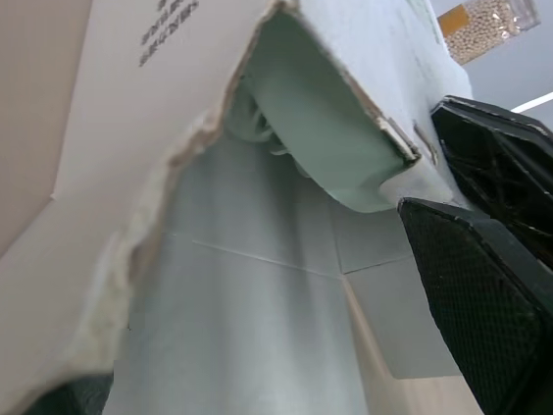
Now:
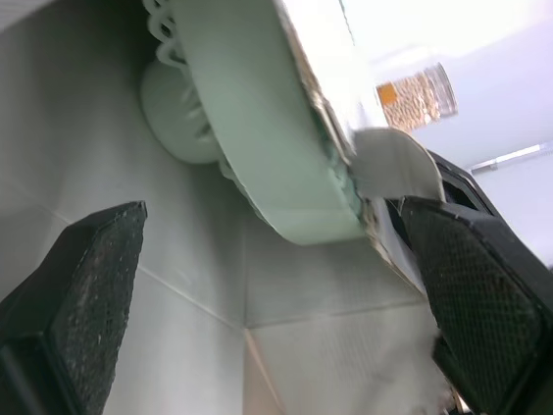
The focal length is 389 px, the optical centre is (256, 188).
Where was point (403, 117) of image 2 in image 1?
[477, 38]
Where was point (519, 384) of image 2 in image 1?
on the gripper
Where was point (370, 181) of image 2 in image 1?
moved
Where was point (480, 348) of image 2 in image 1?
on the gripper
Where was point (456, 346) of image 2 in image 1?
on the gripper
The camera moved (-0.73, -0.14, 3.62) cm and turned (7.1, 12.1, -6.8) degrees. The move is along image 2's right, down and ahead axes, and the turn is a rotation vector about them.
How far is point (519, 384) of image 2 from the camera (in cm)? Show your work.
Match in image 1: it moves with the camera, so can't triangulate
Depth by eye ≈ 6.2 cm
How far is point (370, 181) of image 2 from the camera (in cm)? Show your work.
Match in image 1: it moved, so can't triangulate
Depth by eye ≈ 9.9 cm
